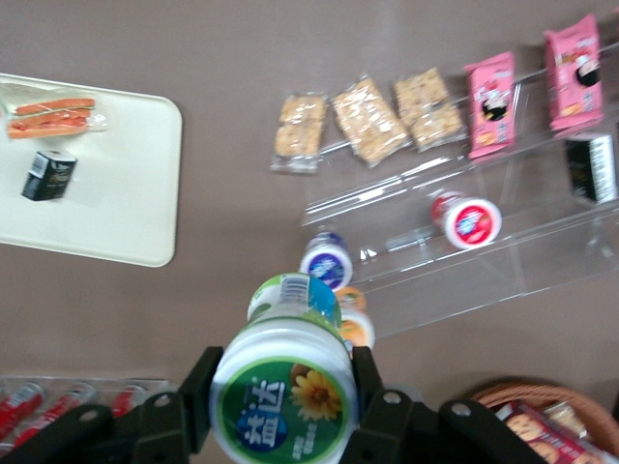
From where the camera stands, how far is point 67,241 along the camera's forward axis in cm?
61.3

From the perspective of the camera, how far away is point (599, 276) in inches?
22.85

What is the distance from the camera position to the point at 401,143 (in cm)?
50.2

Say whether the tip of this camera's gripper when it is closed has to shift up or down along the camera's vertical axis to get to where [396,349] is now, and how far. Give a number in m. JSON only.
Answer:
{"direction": "down", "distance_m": 0.144}

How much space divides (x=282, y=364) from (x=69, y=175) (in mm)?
601

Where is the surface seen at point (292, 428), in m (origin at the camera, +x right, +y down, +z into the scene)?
(-0.007, 0.069, 0.130)

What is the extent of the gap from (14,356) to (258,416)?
771 mm

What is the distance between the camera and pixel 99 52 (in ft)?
1.786

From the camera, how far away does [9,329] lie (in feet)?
2.163

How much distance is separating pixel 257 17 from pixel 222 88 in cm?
10.9

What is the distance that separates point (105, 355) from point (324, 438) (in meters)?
0.665

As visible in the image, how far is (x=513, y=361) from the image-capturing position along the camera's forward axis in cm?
62.1

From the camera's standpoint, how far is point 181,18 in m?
0.528

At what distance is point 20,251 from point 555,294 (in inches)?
34.86

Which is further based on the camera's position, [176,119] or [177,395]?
[176,119]

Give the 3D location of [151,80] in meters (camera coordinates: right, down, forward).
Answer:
(-0.241, -0.226, 0.550)

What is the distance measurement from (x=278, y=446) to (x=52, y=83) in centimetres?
64.1

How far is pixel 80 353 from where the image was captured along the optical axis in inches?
26.08

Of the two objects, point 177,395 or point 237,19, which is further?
point 237,19

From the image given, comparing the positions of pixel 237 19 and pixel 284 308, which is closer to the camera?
pixel 284 308

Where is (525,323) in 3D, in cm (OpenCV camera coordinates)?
(34.6, 14.8, 60.4)

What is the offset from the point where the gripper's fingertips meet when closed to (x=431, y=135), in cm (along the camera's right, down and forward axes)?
(16.5, -18.1, 33.6)

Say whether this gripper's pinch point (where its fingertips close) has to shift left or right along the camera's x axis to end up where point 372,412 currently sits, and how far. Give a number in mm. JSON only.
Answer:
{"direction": "right", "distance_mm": 25}

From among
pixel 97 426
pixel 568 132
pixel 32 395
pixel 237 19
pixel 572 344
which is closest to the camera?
pixel 97 426

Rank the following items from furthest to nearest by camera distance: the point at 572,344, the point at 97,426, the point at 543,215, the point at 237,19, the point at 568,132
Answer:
the point at 572,344 → the point at 543,215 → the point at 237,19 → the point at 568,132 → the point at 97,426

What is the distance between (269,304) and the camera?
6.77 inches

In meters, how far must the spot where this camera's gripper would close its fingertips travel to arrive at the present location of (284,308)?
0.021
